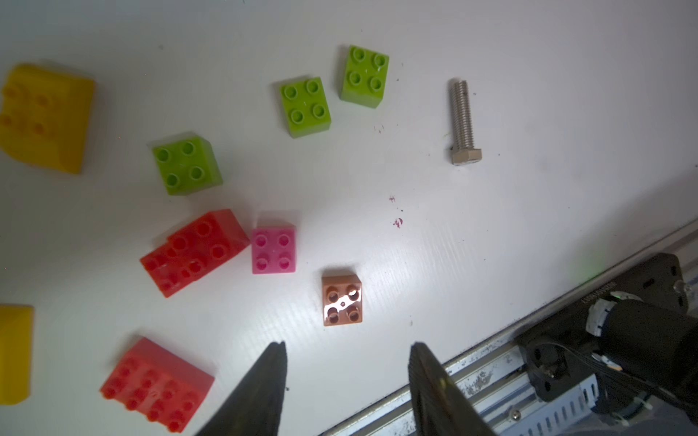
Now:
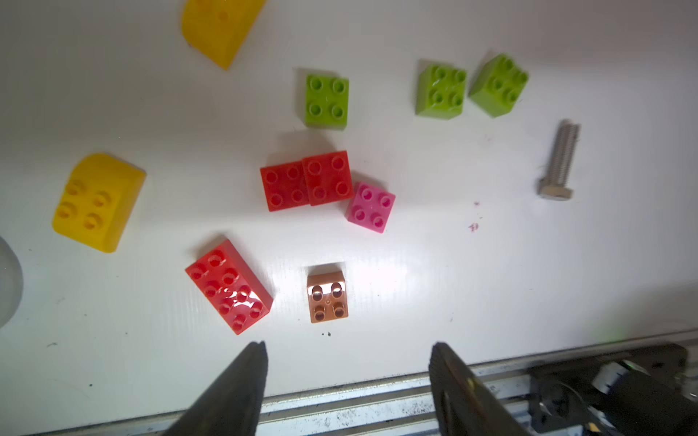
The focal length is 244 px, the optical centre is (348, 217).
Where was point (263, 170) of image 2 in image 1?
[143, 260]
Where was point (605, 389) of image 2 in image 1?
[599, 332]
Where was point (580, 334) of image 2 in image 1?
[557, 283]
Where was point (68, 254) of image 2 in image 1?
out of view
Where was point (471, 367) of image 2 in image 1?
[450, 363]
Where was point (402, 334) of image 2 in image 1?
[366, 358]
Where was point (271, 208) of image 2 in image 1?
[165, 294]
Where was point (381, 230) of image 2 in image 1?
[291, 269]
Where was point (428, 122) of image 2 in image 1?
[308, 139]
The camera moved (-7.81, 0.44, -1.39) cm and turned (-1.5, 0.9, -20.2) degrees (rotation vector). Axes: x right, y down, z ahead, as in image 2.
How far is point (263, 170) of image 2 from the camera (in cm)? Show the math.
Same point in image 1: (143, 260)
Lens distortion: small
Corrected for the turn = (143, 260) rotated by (1.5, -0.9, 20.2) degrees = (135, 179)
Disparity in x = 135 - 263 = -128 px
Pixels from centre = 135 - 348 = -213 px
Depth = (focal length * move right - pixels from centre * move ahead) / disparity = (244 * (-7.81) - (-213) * (-1.39)) / (-128) = (-1905.64 - 296.07) / (-128) = -2201.71 / (-128) = 17.2 cm
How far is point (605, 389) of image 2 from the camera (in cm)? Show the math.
Same point in image 1: (599, 332)
Lens distortion: small, but non-square pixels can throw off triangulation
Depth ~ 25.1 cm
